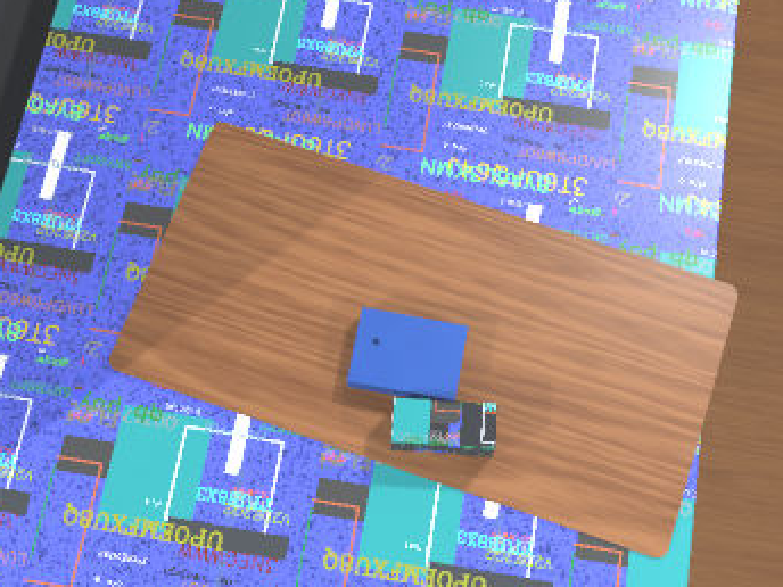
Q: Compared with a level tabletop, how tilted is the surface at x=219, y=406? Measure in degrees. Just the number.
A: 6
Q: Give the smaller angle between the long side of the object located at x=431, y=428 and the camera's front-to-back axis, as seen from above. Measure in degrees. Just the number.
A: 87
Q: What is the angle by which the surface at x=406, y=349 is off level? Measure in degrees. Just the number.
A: 0
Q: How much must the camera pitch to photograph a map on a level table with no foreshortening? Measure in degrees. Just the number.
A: 21
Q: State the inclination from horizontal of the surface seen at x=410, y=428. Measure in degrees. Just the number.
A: 0
